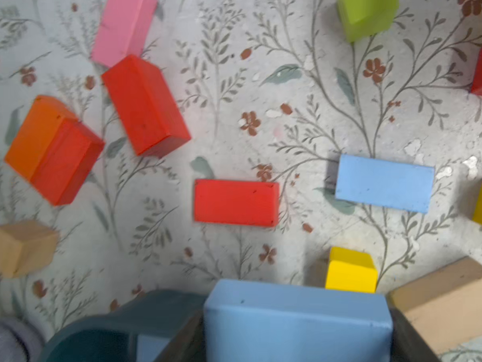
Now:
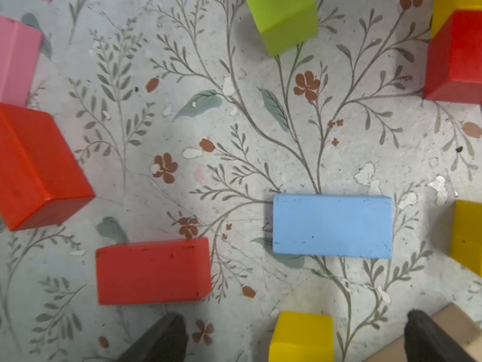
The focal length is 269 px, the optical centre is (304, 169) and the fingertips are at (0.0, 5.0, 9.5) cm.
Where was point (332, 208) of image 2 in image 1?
[385, 169]
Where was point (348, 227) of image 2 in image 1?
[396, 185]
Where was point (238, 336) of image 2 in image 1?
[295, 260]
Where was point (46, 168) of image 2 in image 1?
[164, 110]
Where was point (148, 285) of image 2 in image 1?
[234, 210]
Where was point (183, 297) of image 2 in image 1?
[260, 223]
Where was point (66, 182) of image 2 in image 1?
[174, 124]
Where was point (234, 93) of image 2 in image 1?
[313, 68]
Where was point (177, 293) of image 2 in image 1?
[256, 219]
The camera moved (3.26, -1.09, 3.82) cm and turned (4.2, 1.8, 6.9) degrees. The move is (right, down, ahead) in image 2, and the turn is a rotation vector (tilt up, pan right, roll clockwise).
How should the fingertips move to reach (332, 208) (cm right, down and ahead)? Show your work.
In image 1: (385, 169)
Lens distortion: small
Without the rotation = (385, 169) rotated by (-4.2, -1.8, -6.9) degrees = (377, 179)
Shift in x = 377 - 332 = 45 px
Pixels from centre = 377 - 304 = 73 px
Depth = (focal length × move right - pixels from centre × move ahead) / shift = (269 × 3.26 - 73 × 3.82) / 45 = (876.94 - 278.86) / 45 = 598.08 / 45 = 13.3 cm
Right of the camera = (x - centre x) × depth / focal length = (332 - 304) × 13.3 / 269 = 1.4 cm
Down from the camera = (y - centre y) × depth / focal length = (208 - 169) × 13.3 / 269 = 1.9 cm
From the fingertips = (right, down, depth) - fingertips = (1.4, 1.9, 13.3) - (0.0, 5.0, 9.5) = (1.4, -3.1, 3.8) cm
Is that point where the fingertips would close? no
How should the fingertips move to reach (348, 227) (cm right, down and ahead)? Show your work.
In image 1: (396, 185)
Lens distortion: small
Without the rotation = (396, 185) rotated by (-4.2, -1.8, -6.9) degrees = (390, 194)
Shift in x = 390 - 348 = 42 px
Pixels from centre = 390 - 304 = 86 px
Depth = (focal length × move right - pixels from centre × move ahead) / shift = (269 × 3.26 - 86 × 3.82) / 42 = (876.94 - 328.52) / 42 = 548.42 / 42 = 13.1 cm
Right of the camera ≈ 2.1 cm
Down from the camera ≈ 2.6 cm
From the fingertips = (right, down, depth) - fingertips = (2.1, 2.6, 13.1) - (0.0, 5.0, 9.5) = (2.1, -2.4, 3.6) cm
Is that point where the fingertips would close? no
